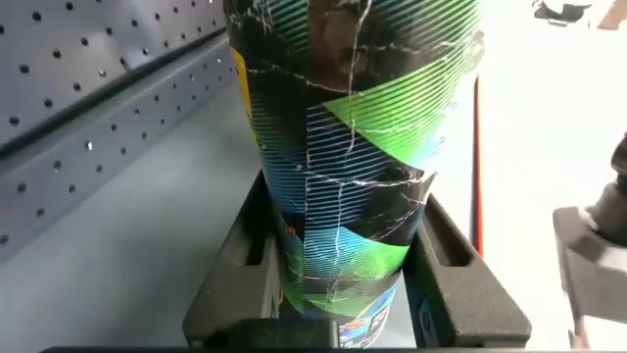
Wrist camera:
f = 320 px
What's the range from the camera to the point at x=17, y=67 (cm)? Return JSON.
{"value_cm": 20.8}

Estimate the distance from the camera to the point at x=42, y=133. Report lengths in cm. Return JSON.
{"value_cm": 23.3}

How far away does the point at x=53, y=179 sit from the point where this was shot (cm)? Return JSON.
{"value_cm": 23.9}

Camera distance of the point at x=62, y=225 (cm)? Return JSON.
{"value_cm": 24.4}

